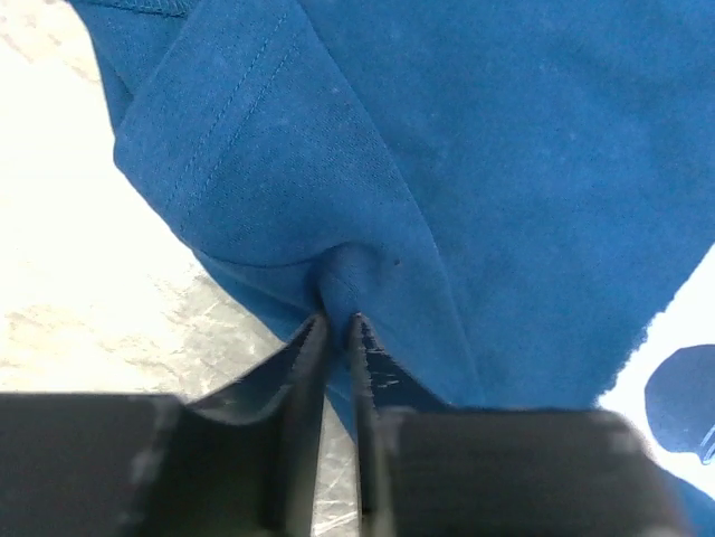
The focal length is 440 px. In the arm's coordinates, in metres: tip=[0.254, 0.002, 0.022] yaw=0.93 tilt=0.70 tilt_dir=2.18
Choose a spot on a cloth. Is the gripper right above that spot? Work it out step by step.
Cloth: at (483, 176)
Going straight down, the gripper lands at: (332, 313)
Gap right in the image ≈ 0.055 m
Gap up in the image ≈ 0.050 m
Image right, in the arm's axes = (cos(yaw), sin(yaw)) = (cos(0.93), sin(0.93)) = (0.598, 0.802)
Image up, in the arm's axes = (-sin(yaw), cos(yaw)) = (-0.802, 0.598)
Move = gap right * image right + gap up * image up = 0.055 * (0.598, 0.802) + 0.050 * (-0.802, 0.598) = (-0.007, 0.074) m
New position = tip + move = (0.254, 0.002) + (-0.007, 0.074) = (0.247, 0.076) m
Length of the move = sqrt((-0.007)^2 + 0.074^2) = 0.074 m
Lined up (within 0.02 m)? 0.074 >= 0.02, so no
